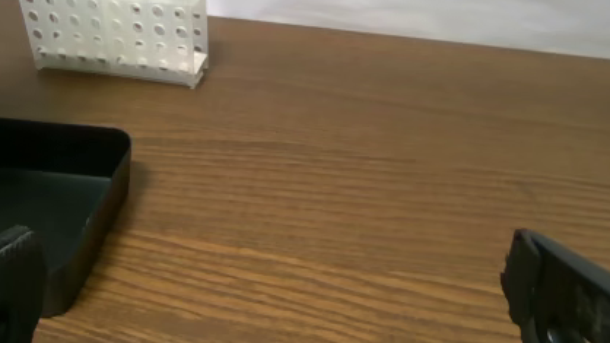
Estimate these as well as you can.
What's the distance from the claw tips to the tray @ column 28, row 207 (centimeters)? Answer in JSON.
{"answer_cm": 30.1}
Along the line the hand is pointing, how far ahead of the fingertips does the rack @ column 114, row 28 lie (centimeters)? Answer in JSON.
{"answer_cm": 38.2}
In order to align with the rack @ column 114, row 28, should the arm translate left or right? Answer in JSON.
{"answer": "left"}
